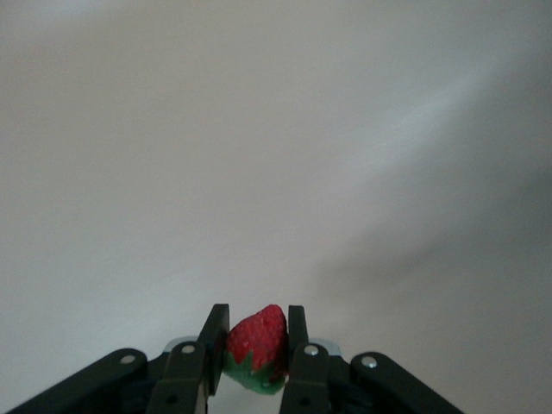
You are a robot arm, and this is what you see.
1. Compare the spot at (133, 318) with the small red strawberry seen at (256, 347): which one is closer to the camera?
The small red strawberry seen at (256, 347)
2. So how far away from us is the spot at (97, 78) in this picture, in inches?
Around 11.5 in
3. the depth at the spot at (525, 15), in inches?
Around 9.8 in
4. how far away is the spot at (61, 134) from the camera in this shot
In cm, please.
Around 29.3 cm
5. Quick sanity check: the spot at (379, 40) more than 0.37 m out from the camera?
No
